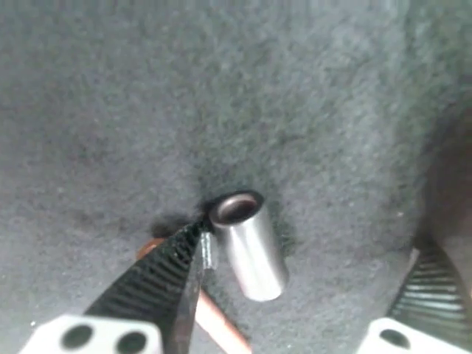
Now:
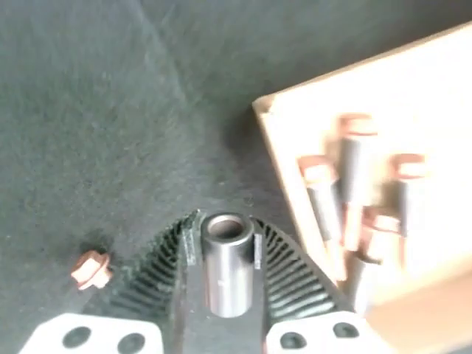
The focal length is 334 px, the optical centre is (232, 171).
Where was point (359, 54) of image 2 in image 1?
out of view
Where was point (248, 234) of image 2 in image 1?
moved
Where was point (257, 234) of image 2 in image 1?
moved
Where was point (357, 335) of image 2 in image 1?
on the gripper
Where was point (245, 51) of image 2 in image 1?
out of view
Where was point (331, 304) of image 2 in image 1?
on the gripper
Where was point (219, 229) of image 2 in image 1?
moved
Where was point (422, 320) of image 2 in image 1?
out of view
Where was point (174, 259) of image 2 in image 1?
on the gripper
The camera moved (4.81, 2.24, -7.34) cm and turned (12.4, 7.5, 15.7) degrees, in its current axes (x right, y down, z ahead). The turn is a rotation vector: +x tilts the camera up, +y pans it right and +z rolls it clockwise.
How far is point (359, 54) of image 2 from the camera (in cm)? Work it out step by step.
In image 1: out of view, so can't triangulate
Depth by eye ≈ 18.3 cm
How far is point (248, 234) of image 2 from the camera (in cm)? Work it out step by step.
In image 1: it moved, so can't triangulate
Depth by eye ≈ 11.6 cm
